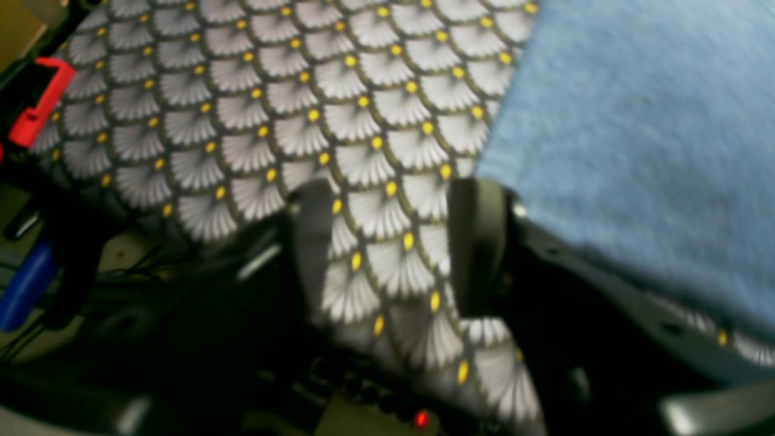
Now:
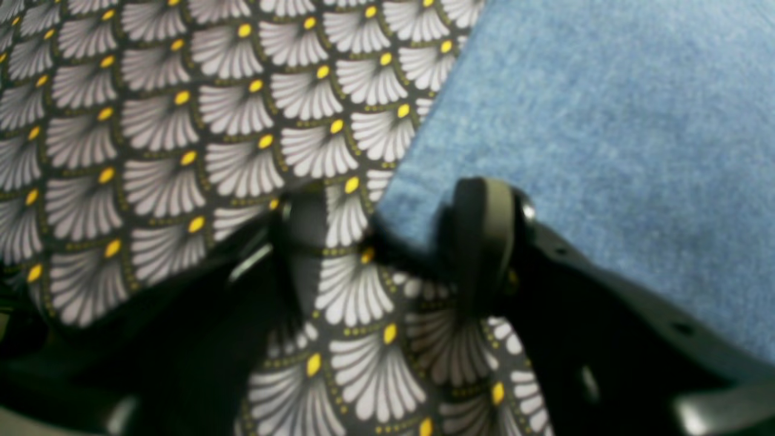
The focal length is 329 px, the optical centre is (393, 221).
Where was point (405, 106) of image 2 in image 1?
[477, 109]
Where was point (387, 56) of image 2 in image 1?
[459, 69]
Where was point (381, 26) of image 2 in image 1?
[452, 47]
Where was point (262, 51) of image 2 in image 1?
[363, 73]
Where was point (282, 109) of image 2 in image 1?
[385, 117]
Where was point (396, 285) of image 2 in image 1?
hidden
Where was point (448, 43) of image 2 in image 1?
[507, 55]
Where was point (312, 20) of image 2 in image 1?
[397, 48]
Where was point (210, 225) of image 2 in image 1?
[346, 205]
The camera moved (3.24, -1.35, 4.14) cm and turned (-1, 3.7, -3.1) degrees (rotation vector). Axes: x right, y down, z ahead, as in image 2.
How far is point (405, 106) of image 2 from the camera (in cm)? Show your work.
Match in image 1: (477, 109)
Lens distortion: small
With the camera's turn undone = (477, 109) rotated by (1, -3.7, 3.1) degrees = (461, 108)
Shift in x = 461 - 405 = 56 px
Pixels from centre = 461 - 393 = 68 px
Depth = (focal length * move right - pixels from centre * move ahead) / shift = (329 * 3.24 - 68 * 4.14) / 56 = (1065.96 - 281.52) / 56 = 784.44 / 56 = 14.0 cm
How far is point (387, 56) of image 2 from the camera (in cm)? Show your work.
Match in image 1: (459, 69)
Lens distortion: small
With the camera's turn undone = (459, 69) rotated by (1, -3.7, 3.1) degrees = (446, 67)
Shift in x = 446 - 387 = 59 px
Pixels from centre = 446 - 393 = 53 px
Depth = (focal length * move right - pixels from centre * move ahead) / shift = (329 * 3.24 - 53 * 4.14) / 59 = (1065.96 - 219.42) / 59 = 846.54 / 59 = 14.3 cm
